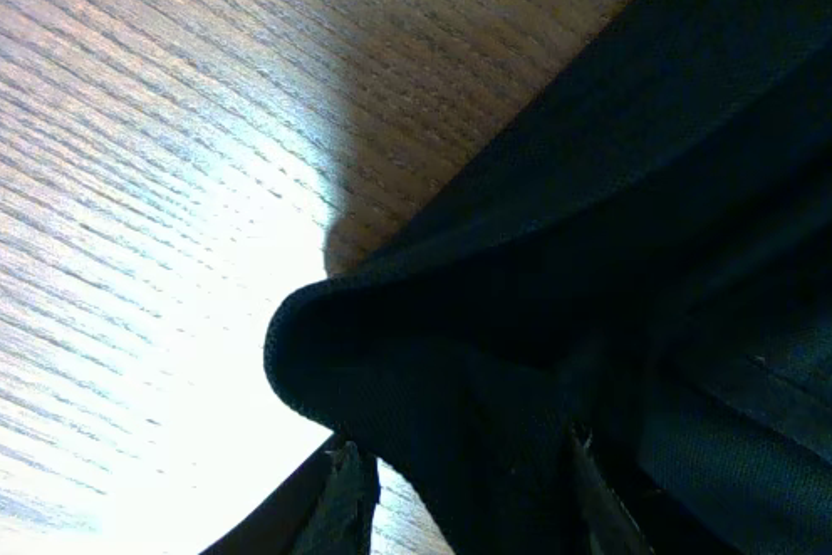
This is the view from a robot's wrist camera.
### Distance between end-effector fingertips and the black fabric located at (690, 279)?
5.8 centimeters.

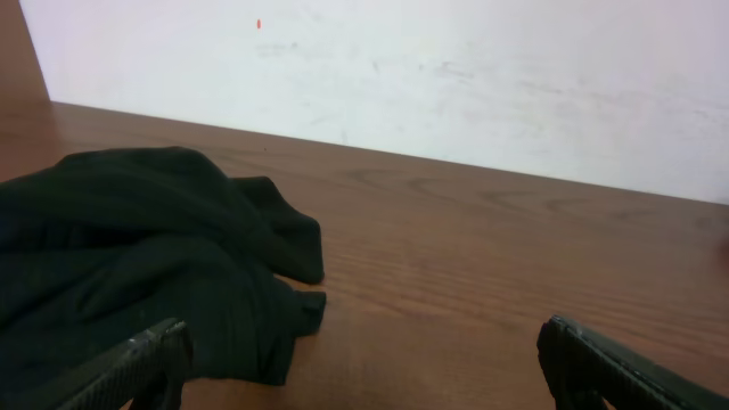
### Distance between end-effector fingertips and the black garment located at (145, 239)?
25.6 centimeters.

